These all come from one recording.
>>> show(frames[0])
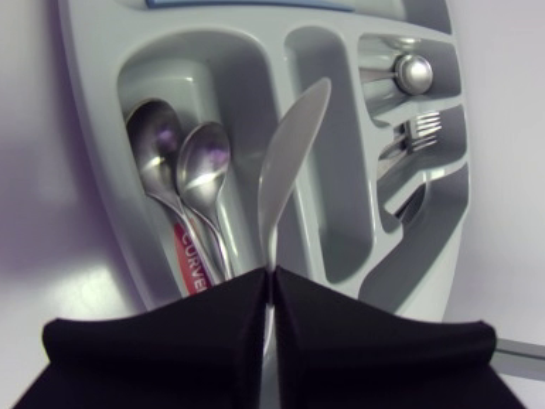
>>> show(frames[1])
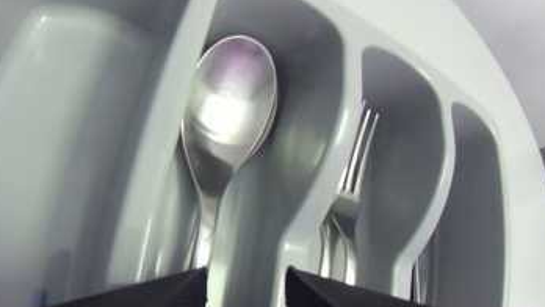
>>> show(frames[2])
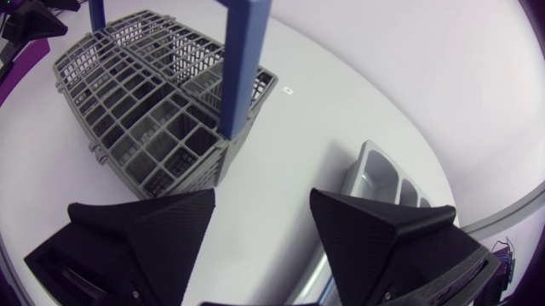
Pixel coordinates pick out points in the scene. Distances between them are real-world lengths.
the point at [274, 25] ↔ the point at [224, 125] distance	0.486 m.
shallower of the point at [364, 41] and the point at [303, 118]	The point at [303, 118].
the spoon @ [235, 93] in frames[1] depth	0.150 m.
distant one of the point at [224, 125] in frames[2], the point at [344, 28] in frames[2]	The point at [344, 28] in frames[2].
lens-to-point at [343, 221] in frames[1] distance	0.176 m.
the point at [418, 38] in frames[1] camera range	0.303 m.
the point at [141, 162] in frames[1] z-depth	0.087 m.
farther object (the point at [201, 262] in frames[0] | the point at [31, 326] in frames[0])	The point at [201, 262] in frames[0].
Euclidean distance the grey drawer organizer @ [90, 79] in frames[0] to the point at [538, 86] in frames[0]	0.705 m.
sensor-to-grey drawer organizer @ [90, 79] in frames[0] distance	0.075 m.
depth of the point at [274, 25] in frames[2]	0.477 m.
